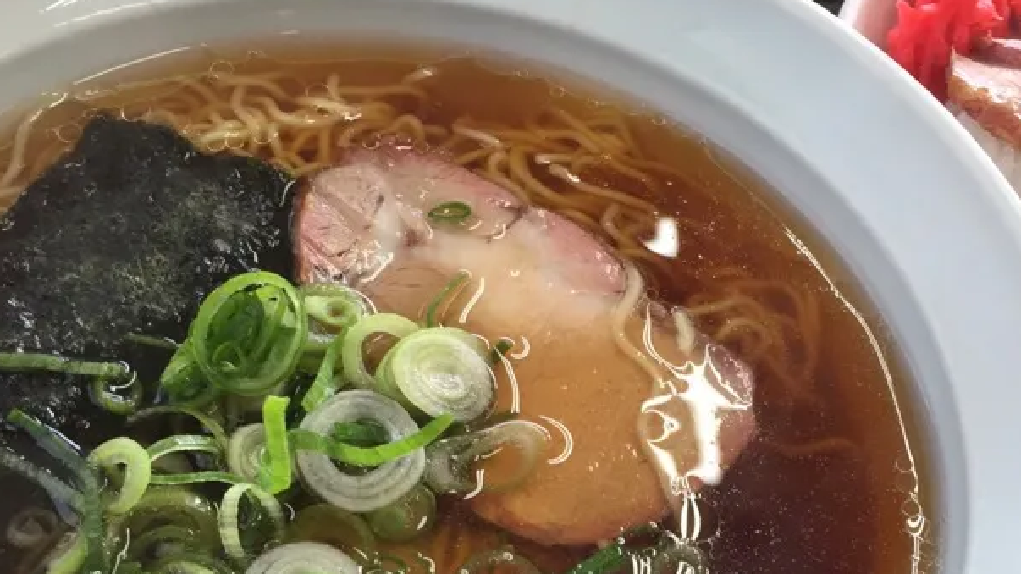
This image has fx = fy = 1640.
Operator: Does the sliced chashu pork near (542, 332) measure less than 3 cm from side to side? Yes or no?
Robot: no
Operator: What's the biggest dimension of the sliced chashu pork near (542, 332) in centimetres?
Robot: 7.5 cm
